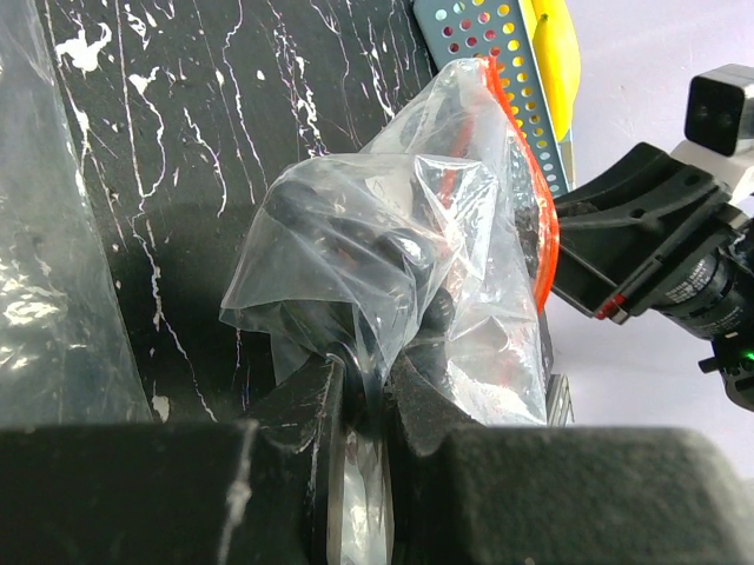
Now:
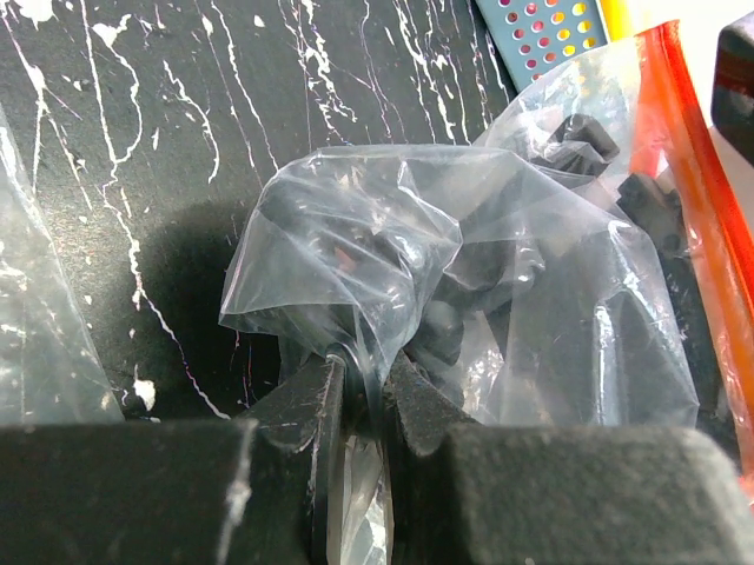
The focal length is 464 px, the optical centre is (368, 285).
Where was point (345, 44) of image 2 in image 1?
[329, 96]
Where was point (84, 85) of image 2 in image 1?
[120, 127]
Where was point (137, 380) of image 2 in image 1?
[155, 396]
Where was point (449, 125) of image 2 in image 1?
hidden
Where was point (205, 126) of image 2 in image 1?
[216, 166]
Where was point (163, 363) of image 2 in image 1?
[176, 380]
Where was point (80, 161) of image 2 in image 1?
[115, 195]
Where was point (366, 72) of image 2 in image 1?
[346, 122]
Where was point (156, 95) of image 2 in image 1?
[177, 138]
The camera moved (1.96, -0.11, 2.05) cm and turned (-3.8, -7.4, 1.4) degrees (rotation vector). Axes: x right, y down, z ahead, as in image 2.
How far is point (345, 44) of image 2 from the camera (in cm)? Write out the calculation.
Same point in image 1: (329, 96)
Lens distortion: small
Without the rotation = (329, 96) rotated by (3.8, 7.4, -1.4) degrees = (384, 60)
Shift in x = 384 − 345 = 39 px
Pixels from centre = 384 − 368 = 16 px
Depth = (focal length × move right − pixels from centre × move ahead) ÷ shift = (464 × 1.96 − 16 × 2.05) ÷ 39 = (909.44 − 32.8) ÷ 39 = 876.64 ÷ 39 = 22.5 cm
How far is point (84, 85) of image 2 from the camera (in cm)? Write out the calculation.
Same point in image 1: (120, 127)
Lens distortion: small
Without the rotation = (120, 127) rotated by (3.8, 7.4, -1.4) degrees = (184, 107)
Shift in x = 184 − 84 = 100 px
Pixels from centre = 184 − 368 = -184 px
Depth = (focal length × move right − pixels from centre × move ahead) ÷ shift = (464 × 1.96 − (-184) × 2.05) ÷ 100 = (909.44 − (-377.2)) ÷ 100 = 1286.64 ÷ 100 = 12.9 cm
